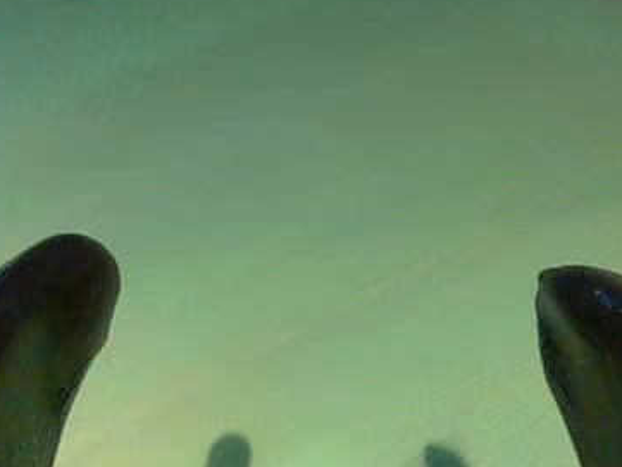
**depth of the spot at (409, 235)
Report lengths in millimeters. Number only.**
327

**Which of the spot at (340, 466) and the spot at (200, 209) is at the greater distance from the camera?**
spot at (200, 209)

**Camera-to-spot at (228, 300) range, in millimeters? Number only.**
306

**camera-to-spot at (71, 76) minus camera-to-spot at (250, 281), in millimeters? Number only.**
115

